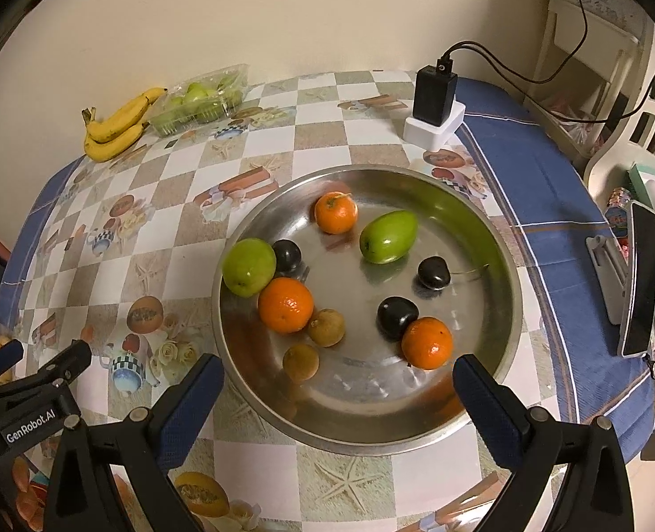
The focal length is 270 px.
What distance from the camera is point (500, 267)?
188 millimetres

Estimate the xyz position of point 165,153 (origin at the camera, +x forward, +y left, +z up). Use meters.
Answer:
(0.358, 0.262, 0.185)

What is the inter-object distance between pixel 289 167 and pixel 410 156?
143 millimetres

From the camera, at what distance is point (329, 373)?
0.625 feet

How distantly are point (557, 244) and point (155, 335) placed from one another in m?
0.427

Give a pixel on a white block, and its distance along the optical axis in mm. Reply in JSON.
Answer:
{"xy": [429, 134], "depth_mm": 281}

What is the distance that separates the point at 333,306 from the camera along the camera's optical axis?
0.707ft

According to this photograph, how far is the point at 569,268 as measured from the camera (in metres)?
0.207

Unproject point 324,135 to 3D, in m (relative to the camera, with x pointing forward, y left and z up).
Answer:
(0.326, 0.005, 0.169)

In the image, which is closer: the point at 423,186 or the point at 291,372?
the point at 291,372

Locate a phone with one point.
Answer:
[640, 280]

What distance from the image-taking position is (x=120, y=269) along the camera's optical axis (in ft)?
0.852

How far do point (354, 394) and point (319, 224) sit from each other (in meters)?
0.143

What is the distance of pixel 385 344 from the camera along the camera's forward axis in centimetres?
19.7

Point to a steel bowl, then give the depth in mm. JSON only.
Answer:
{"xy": [489, 293], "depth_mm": 194}

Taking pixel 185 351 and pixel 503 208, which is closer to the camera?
pixel 185 351

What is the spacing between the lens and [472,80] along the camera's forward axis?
0.419 m

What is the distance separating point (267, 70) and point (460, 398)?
575 mm

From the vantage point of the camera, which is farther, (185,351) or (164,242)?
(164,242)

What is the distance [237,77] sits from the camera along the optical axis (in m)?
0.358
